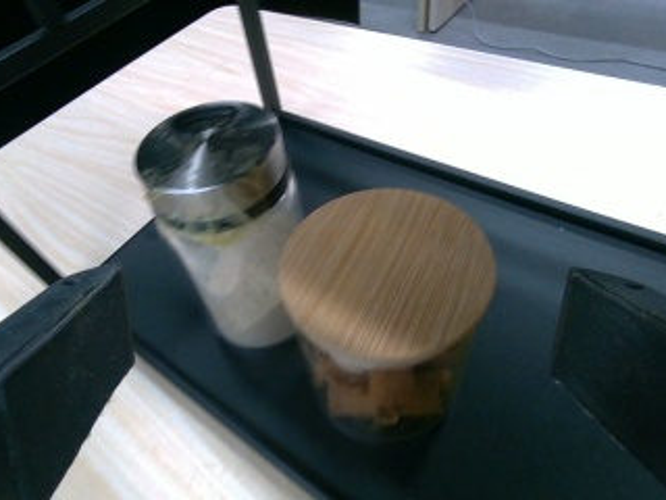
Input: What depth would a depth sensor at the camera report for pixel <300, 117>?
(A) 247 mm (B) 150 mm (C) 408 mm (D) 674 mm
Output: C
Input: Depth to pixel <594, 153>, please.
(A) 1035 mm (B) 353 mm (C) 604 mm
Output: B
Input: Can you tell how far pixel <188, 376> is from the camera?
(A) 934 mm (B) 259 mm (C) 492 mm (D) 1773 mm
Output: B
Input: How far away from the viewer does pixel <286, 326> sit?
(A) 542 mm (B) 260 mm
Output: B
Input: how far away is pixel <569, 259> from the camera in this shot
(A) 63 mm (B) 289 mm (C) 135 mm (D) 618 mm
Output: B
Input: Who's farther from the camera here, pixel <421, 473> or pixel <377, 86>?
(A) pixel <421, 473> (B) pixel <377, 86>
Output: B
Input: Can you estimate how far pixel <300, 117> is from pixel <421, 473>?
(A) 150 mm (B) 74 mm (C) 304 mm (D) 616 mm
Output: C
